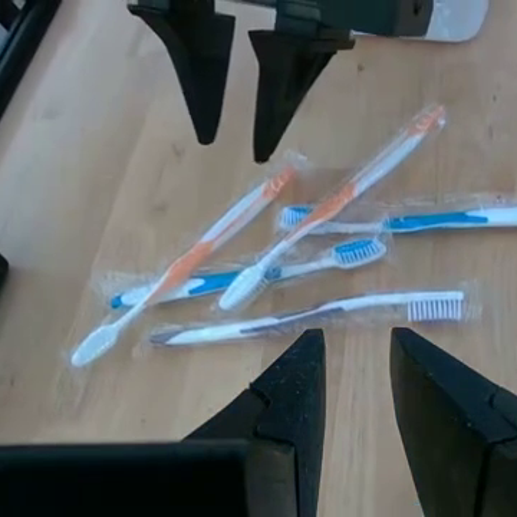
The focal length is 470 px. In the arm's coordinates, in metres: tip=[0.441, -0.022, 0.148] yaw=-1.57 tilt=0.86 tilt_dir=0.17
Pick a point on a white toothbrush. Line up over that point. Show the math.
White toothbrush: at (437, 306)
Spot straight below the gripper: (388, 436)
Error right in the image ≈ 0.031 m
Error up in the image ≈ 0.065 m
Image right, in the arm's axes = (cos(yaw), sin(yaw)) = (cos(-1.57), sin(-1.57)) = (0.001, -1.000)
Image up, in the arm's axes = (-sin(yaw), cos(yaw)) = (1.000, 0.001)
Move = error right × image right + error up × image up = 0.031 × (0.001, -1.000) + 0.065 × (1.000, 0.001) = (0.065, -0.031) m
New position = tip + move = (0.441, -0.022) + (0.065, -0.031) = (0.506, -0.053) m
Length of the move = √(0.065² + (-0.031)²) = 0.072 m
Lined up to begin with (within 0.02 m)? 0.072 ≥ 0.02, so no
